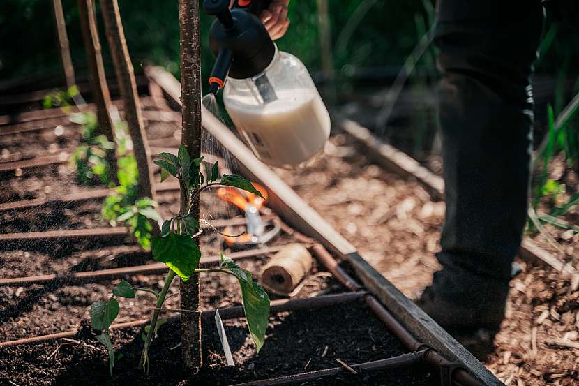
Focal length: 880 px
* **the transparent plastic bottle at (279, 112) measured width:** 0.15m
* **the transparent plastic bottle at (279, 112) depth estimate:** 1.46m
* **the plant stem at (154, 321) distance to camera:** 1.28m
